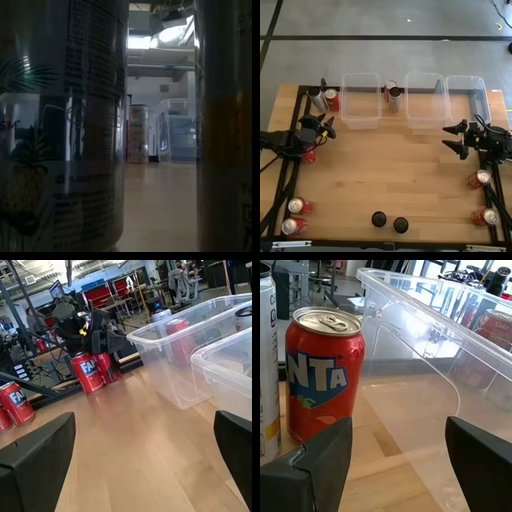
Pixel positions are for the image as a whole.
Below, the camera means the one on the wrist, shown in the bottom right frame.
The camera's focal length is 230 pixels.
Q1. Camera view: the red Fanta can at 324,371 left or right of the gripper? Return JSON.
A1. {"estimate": "left"}

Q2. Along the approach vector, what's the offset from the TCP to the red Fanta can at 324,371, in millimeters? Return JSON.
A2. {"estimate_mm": 65}

